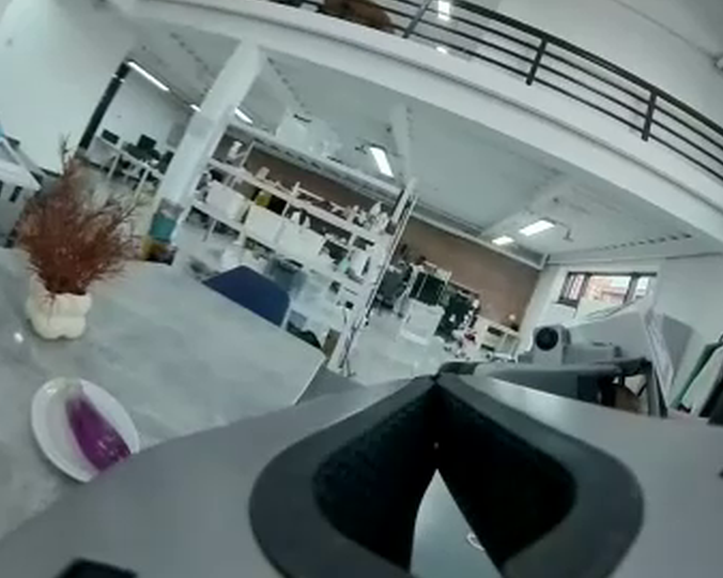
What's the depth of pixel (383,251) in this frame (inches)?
110.0 inches

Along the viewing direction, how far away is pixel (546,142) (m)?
2.417 metres

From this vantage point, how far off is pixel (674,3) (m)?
1.827 metres

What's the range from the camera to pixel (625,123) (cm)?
237.3 centimetres

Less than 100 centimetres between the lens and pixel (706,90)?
no

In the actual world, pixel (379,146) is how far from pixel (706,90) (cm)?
472.2 centimetres

